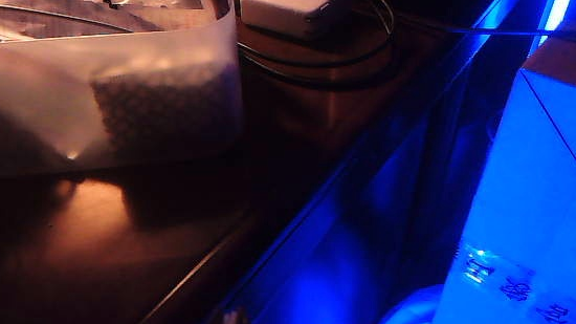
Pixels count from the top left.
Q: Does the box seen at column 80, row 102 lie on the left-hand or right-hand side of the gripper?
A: left
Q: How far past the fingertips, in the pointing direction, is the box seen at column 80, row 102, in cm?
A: 16.3 cm
